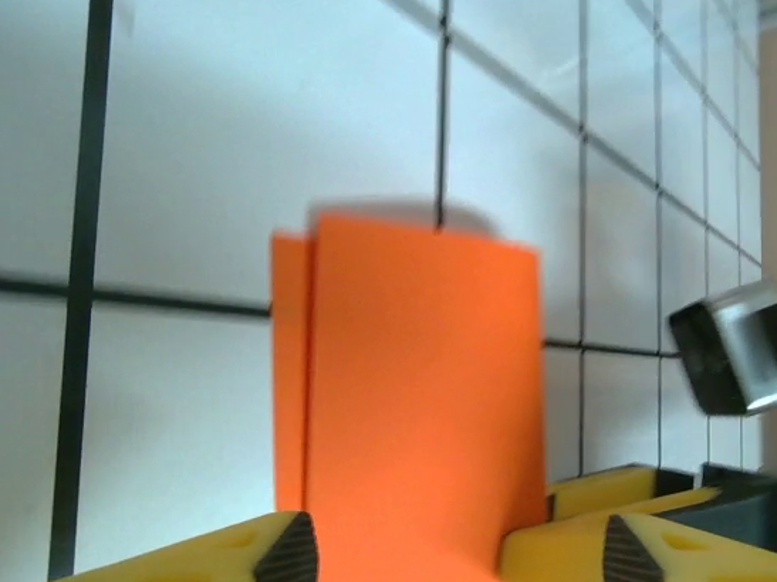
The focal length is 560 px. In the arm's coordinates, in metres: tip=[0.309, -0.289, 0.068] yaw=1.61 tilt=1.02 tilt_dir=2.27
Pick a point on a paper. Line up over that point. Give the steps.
Paper: pixel (412, 416)
Spot straight below the gripper: (260, 494)
Error right in the image ≈ 0.038 m
Error up in the image ≈ 0.018 m
Image right, in the arm's axes = (cos(yaw), sin(yaw)) = (cos(1.61), sin(1.61)) = (-0.039, 0.999)
Image up, in the arm's axes = (-sin(yaw), cos(yaw)) = (-0.999, -0.039)
Move = error right × image right + error up × image up = 0.038 × (-0.039, 0.999) + 0.018 × (-0.999, -0.039) = (-0.019, 0.037) m
Goal = tip + move = (0.309, -0.289) + (-0.019, 0.037) = (0.290, -0.252) m
Length of the move = √((-0.019)² + 0.037²) = 0.042 m
Already lined up (within 0.02 m)? 0.042 ≥ 0.02, so no
